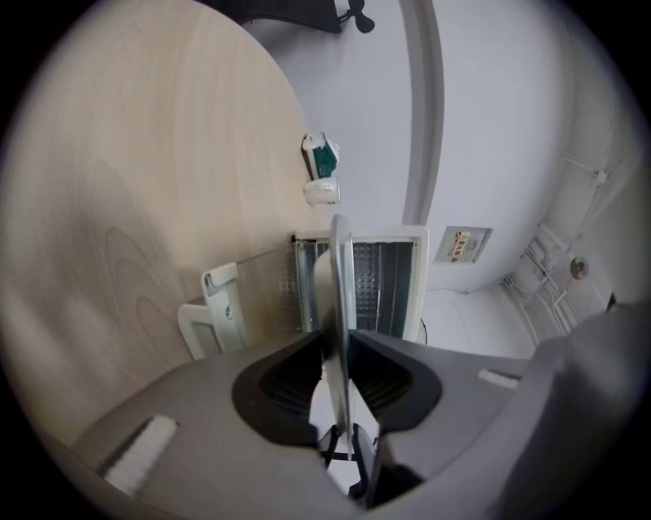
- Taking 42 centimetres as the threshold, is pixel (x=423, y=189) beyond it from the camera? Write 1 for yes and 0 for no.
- 1
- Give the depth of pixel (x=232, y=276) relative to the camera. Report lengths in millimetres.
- 93 millimetres
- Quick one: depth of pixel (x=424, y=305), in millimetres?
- 1498 millimetres
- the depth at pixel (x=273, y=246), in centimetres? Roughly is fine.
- 25 centimetres
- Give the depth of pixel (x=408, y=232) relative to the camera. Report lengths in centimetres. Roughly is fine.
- 25 centimetres
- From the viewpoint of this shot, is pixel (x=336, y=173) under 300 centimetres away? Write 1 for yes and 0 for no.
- 1
